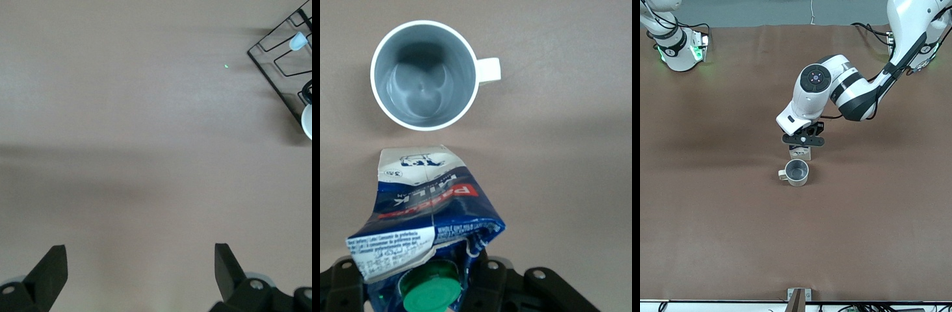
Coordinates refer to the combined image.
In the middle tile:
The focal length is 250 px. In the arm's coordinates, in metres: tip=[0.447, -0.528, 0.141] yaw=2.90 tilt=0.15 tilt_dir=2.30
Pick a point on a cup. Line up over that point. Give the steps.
Cup: pixel (425, 75)
Where the gripper would land: (428, 254)
Gap right in the picture ≈ 0.009 m
Gap up in the picture ≈ 0.132 m
Picture right, in the arm's axes = (cos(yaw), sin(yaw)) = (cos(2.90), sin(2.90)) = (-0.971, 0.239)
Picture up, in the arm's axes = (-sin(yaw), cos(yaw)) = (-0.239, -0.971)
Move = gap right × picture right + gap up × picture up = 0.009 × (-0.971, 0.239) + 0.132 × (-0.239, -0.971) = (-0.040, -0.126) m
Target = tip + move = (0.447, -0.528) + (-0.040, -0.126) = (0.407, -0.654) m
Length of the move = √((-0.040)² + (-0.126)²) = 0.132 m
Lined up already (within 0.02 m)? 0.132 ≥ 0.02, so no
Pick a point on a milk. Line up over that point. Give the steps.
Milk: pixel (428, 202)
Where the gripper would land: (428, 254)
Gap right in the picture ≈ 0.000 m
Gap up in the picture ≈ 0.045 m
Picture right, in the arm's axes = (cos(yaw), sin(yaw)) = (cos(2.90), sin(2.90)) = (-0.971, 0.239)
Picture up, in the arm's axes = (-sin(yaw), cos(yaw)) = (-0.239, -0.971)
Move = gap right × picture right + gap up × picture up = 0.000 × (-0.971, 0.239) + 0.045 × (-0.239, -0.971) = (-0.011, -0.044) m
Target = tip + move = (0.447, -0.528) + (-0.011, -0.044) = (0.436, -0.572) m
Length of the move = √((-0.011)² + (-0.044)²) = 0.045 m
Lined up already (within 0.02 m)? 0.045 ≥ 0.02, so no
